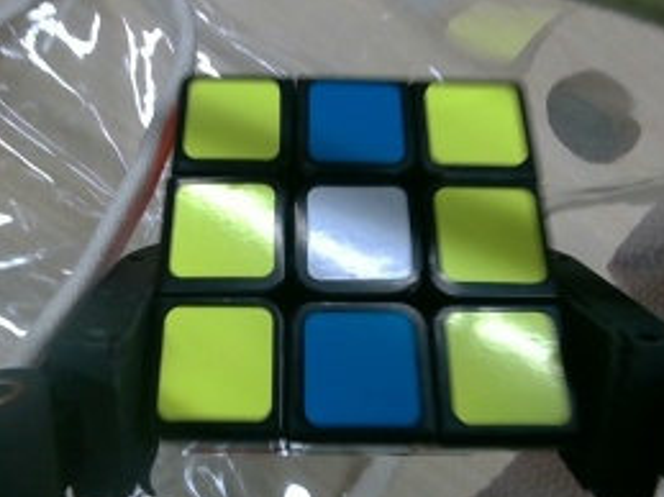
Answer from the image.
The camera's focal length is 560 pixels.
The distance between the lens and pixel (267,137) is 0.091 m.
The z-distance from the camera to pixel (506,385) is 0.077 m.
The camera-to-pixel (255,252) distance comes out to 0.084 m.
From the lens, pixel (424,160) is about 0.091 m away.
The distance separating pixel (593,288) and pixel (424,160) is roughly 0.032 m.
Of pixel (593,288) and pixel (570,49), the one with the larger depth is pixel (570,49).
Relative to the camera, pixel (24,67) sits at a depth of 0.235 m.
